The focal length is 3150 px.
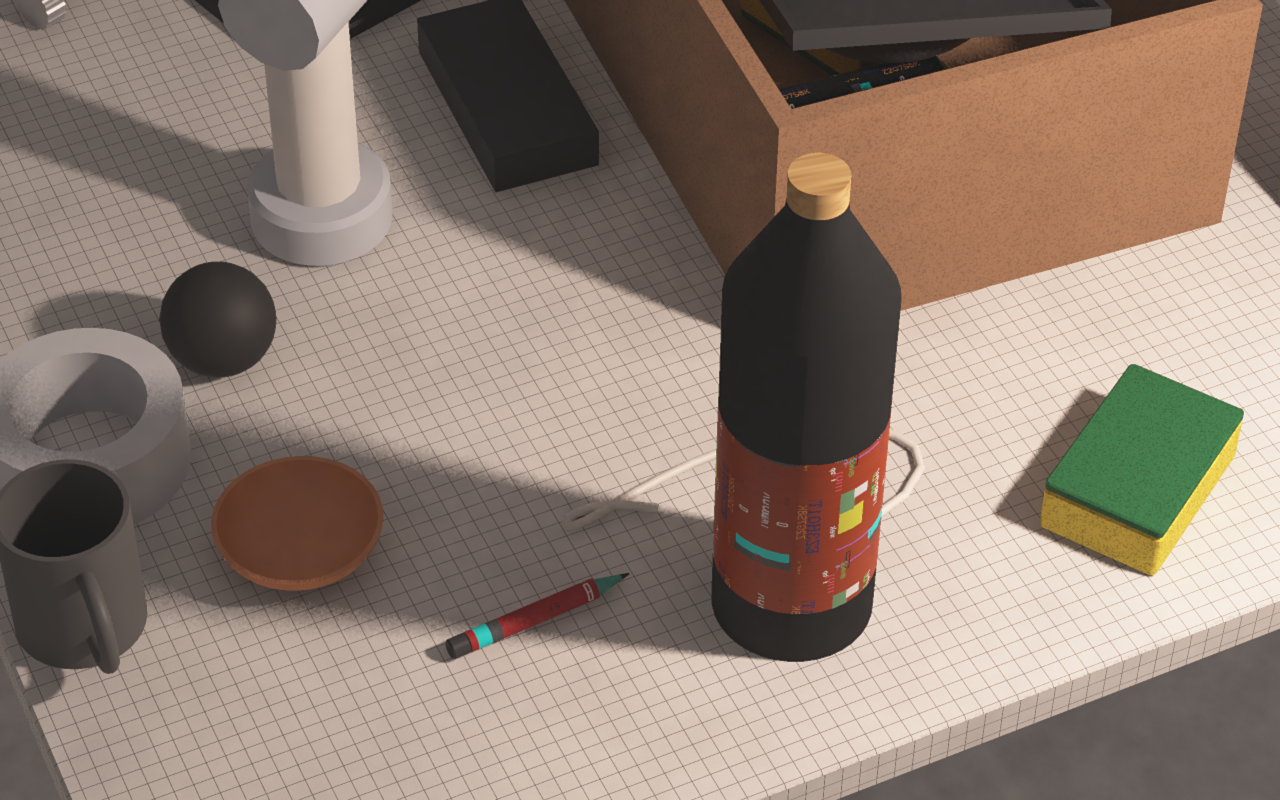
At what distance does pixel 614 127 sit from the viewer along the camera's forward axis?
6.489 ft

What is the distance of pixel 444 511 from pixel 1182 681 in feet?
3.008

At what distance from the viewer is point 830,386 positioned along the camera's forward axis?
1.530m

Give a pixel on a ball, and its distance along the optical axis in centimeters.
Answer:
(218, 319), 177.7 centimeters

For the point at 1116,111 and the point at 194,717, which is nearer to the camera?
the point at 194,717

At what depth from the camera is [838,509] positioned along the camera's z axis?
159.8cm

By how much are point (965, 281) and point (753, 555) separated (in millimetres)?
314

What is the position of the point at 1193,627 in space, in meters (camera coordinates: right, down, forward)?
(0.299, 0.123, 1.700)

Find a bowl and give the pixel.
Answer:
[297, 522]

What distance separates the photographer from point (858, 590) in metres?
1.660

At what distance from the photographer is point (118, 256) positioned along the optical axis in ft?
6.214

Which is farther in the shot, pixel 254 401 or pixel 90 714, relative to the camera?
pixel 254 401

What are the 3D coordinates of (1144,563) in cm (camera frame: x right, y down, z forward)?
(27.5, 8.9, 171.9)

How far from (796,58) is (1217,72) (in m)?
0.307

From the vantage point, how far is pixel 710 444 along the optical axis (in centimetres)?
179.1

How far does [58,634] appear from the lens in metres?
1.654

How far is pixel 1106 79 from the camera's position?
5.882 ft

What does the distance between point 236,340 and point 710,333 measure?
279 millimetres

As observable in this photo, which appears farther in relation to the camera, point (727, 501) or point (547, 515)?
point (547, 515)
